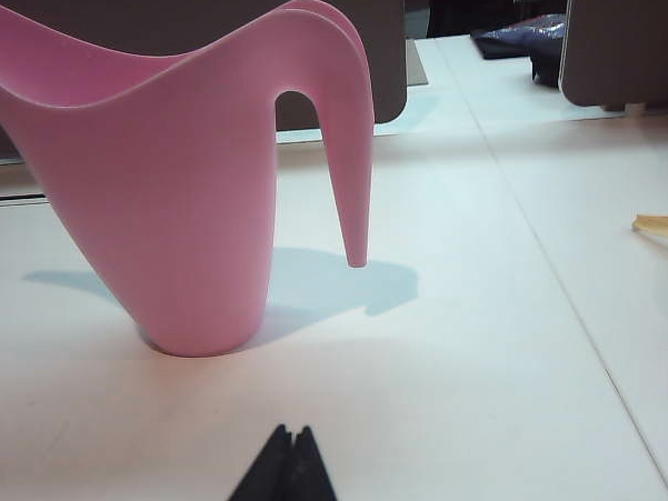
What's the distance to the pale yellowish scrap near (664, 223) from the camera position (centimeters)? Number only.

42.2

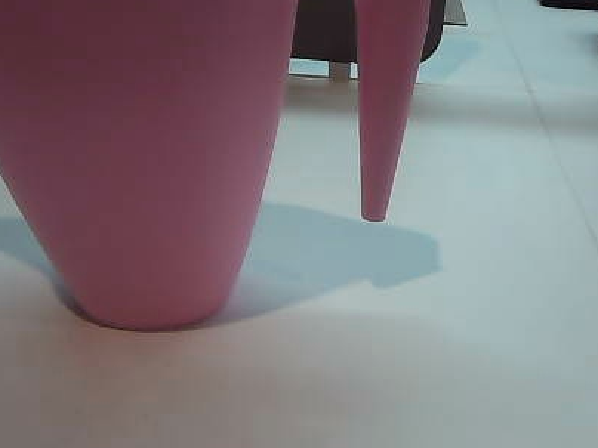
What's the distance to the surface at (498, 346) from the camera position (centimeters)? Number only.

34.4

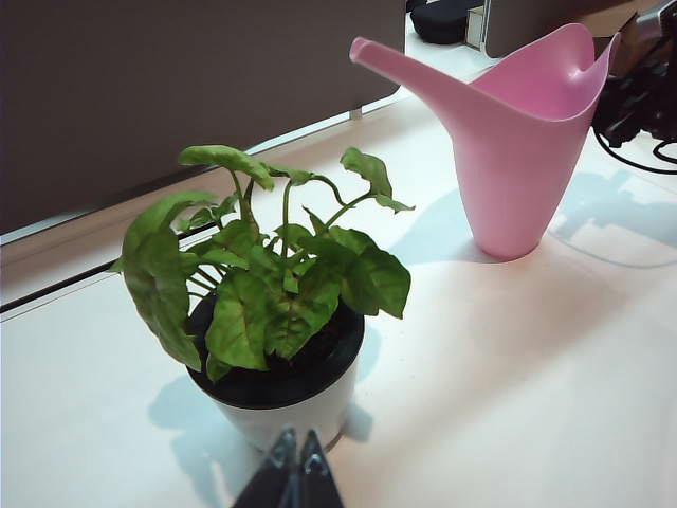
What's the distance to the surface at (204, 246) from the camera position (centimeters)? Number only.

29.2

